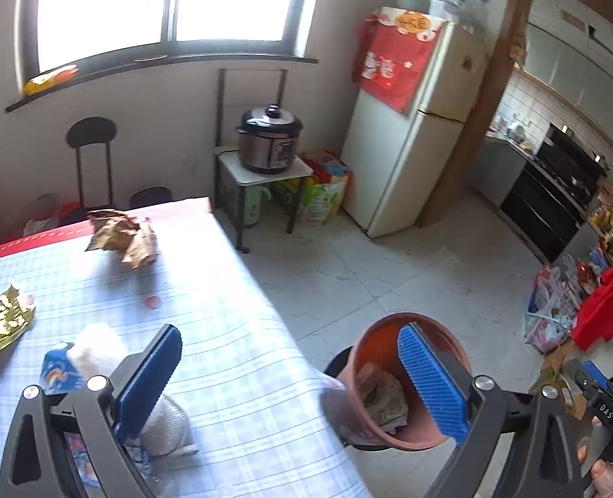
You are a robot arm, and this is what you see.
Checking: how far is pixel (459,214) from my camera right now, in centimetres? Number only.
228.4
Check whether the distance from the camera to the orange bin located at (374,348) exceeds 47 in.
no
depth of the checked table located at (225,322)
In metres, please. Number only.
0.361
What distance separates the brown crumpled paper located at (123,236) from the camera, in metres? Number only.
0.369
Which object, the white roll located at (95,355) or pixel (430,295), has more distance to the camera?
pixel (430,295)
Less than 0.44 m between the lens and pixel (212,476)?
yes
